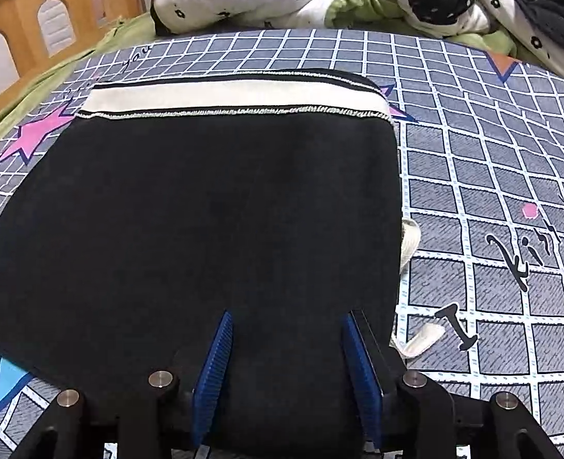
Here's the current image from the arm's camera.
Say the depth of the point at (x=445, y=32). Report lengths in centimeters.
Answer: 47 centimeters
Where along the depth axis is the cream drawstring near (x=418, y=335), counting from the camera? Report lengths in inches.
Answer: 6 inches
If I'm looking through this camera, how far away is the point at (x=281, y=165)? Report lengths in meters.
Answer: 0.18 meters
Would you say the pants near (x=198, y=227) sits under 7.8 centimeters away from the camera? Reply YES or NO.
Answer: NO
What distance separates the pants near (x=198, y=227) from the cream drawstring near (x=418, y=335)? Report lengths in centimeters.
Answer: 13 centimeters
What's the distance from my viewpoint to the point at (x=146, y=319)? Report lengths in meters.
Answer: 0.14 meters
